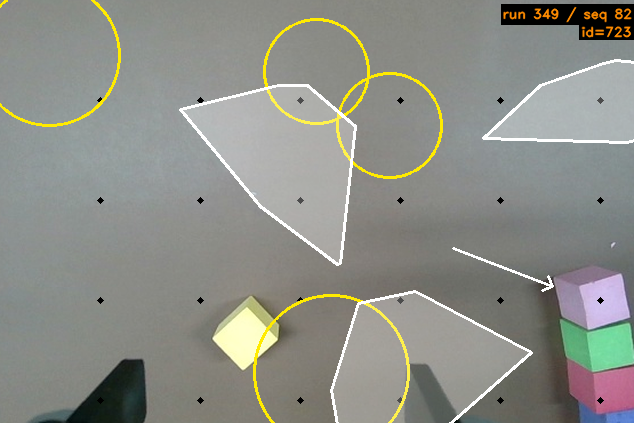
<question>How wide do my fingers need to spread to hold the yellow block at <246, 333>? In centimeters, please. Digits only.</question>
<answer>8</answer>
